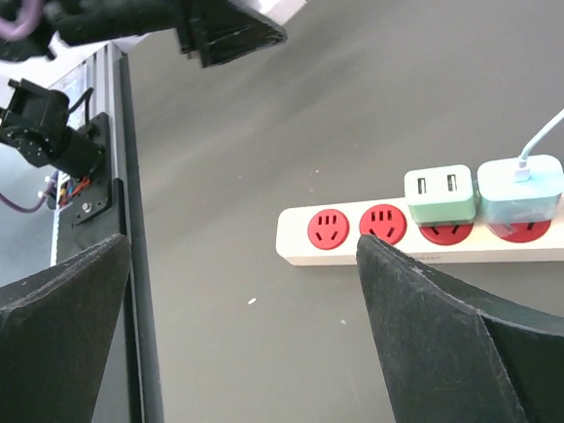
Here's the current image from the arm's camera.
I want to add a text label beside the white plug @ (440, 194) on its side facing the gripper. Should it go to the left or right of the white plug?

Left

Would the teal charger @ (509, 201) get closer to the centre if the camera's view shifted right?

Yes

